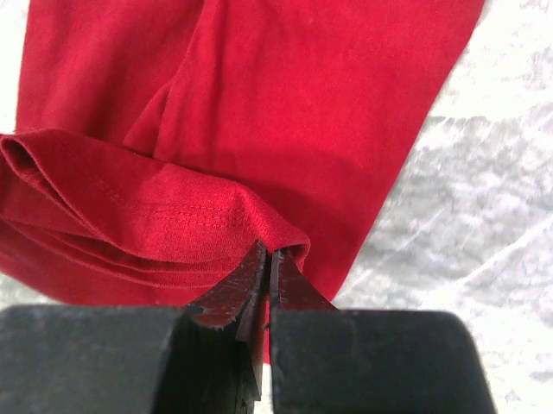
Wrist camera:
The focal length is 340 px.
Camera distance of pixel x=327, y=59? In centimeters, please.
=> 17.2 centimeters
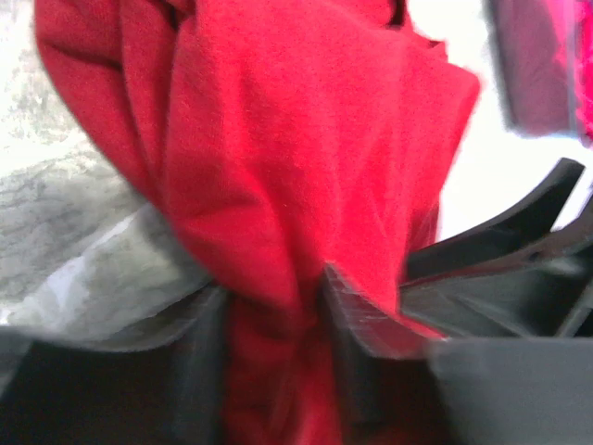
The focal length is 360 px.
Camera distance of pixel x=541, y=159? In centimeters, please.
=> 64.6 centimeters
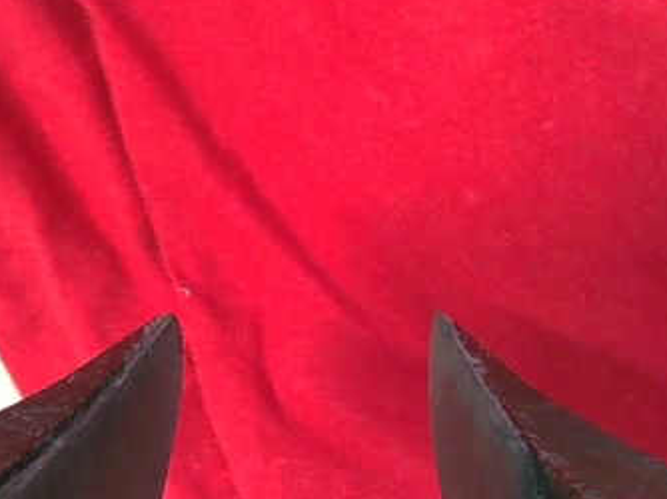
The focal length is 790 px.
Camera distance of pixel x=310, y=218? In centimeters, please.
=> 19.6 centimeters
